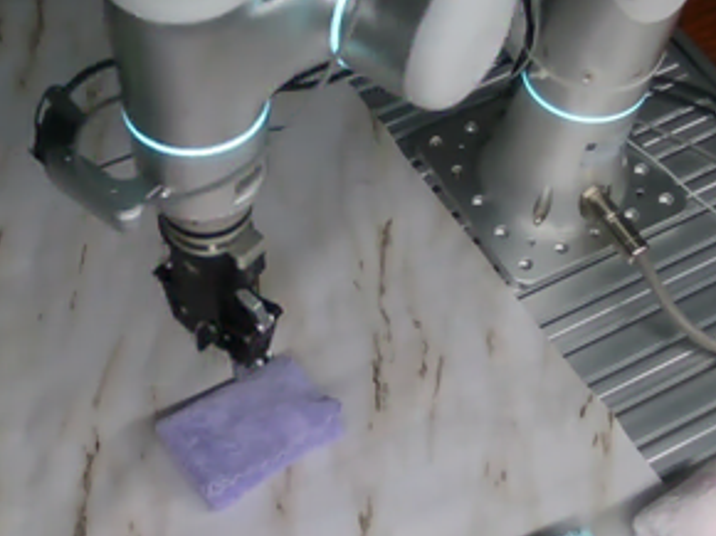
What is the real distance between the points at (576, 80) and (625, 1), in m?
0.10
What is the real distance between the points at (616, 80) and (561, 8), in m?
0.09
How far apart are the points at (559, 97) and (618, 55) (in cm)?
7.8
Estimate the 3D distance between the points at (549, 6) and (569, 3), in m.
0.03
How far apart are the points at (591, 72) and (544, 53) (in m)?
0.05
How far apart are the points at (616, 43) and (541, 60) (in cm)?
8.3
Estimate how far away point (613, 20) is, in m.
0.97
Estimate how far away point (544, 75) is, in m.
1.07
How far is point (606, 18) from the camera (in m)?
0.97
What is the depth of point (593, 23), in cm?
98.4
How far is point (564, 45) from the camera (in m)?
1.02
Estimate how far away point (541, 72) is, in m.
1.07
